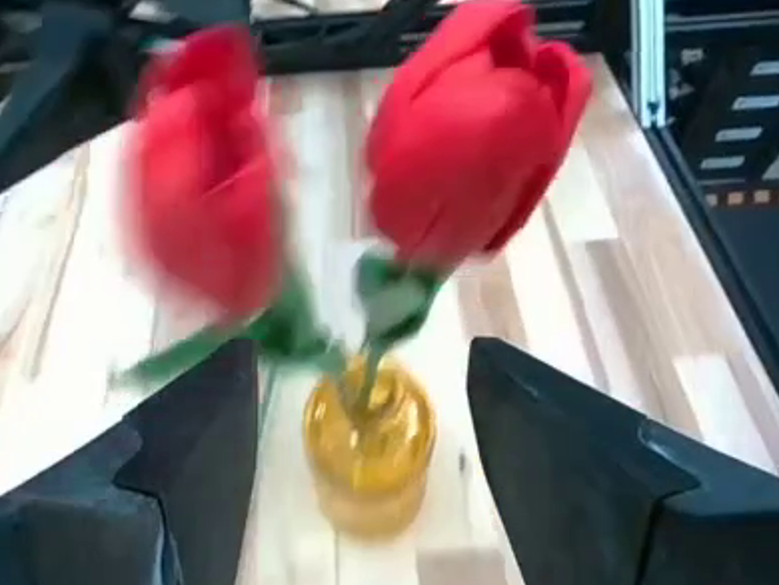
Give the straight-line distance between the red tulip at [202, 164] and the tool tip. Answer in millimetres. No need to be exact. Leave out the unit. 45
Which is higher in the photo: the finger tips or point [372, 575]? the finger tips
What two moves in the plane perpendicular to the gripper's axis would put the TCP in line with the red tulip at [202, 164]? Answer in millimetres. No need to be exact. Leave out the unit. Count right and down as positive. (-28, -32)
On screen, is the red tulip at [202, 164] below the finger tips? no
